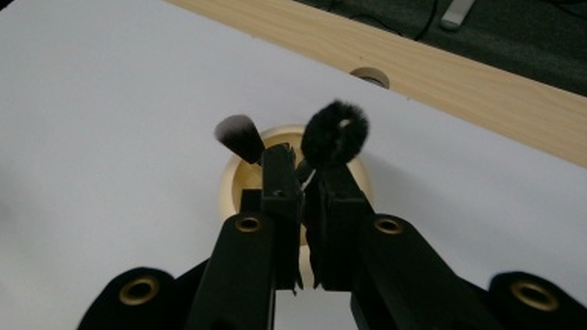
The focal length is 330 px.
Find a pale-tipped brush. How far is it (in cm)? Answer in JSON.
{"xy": [238, 137], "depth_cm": 20.4}
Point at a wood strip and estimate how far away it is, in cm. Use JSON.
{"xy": [402, 54], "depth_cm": 39.2}
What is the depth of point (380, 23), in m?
1.284
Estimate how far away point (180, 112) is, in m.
0.371
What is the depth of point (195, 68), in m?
0.398
